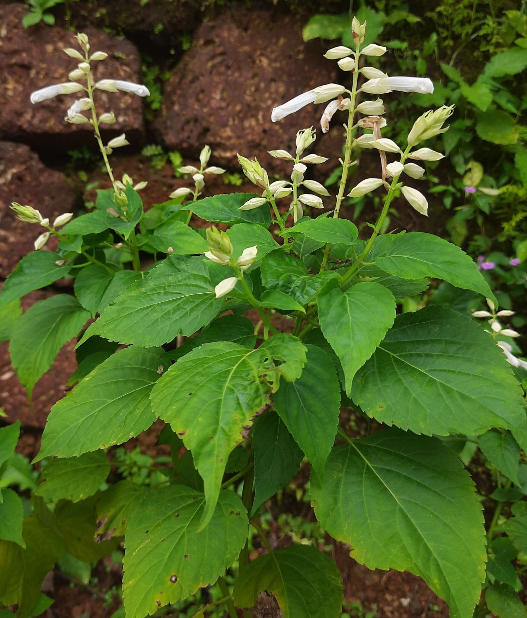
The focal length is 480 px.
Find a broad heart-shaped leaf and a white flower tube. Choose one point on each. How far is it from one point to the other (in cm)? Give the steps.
Broad heart-shaped leaf: at (221, 399), depth ≈ 21.2 cm
White flower tube: at (122, 86), depth ≈ 40.3 cm
Difference in the image plane ≈ 24.8 cm
Depth difference = 40.3 - 21.2 = 19.1 cm
Straight-line distance = sqrt(difference in the image plane^2 + depth difference^2) = sqrt(24.8^2 + 19.1^2) = 31.3 cm
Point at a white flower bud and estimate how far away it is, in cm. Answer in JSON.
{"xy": [426, 154], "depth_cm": 24.6}
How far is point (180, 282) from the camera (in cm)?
28.0
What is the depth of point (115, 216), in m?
0.368
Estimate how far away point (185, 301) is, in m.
0.272
